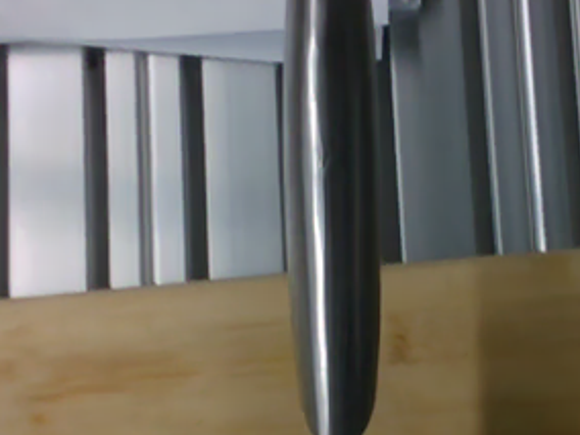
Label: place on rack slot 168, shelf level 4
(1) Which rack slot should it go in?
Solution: It should go in rack slot 168.
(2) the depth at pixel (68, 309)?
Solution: Relative to the camera, pixel (68, 309) sits at a depth of 35.6 cm.
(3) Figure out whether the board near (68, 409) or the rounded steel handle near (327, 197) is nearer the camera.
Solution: Of the rounded steel handle near (327, 197) and the board near (68, 409), the lower depth value goes to the rounded steel handle.
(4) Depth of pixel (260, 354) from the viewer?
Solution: Seen from the camera, pixel (260, 354) lies at a depth of 34.9 cm.
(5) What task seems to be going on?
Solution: Possibly handling a metal utensil
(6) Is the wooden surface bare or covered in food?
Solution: Bare of food
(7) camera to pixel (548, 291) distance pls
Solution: Along the camera's viewing axis, pixel (548, 291) is 34.8 cm out.
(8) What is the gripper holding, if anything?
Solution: No gripper fingers are visible, so it isn't clear whether anything is being held.
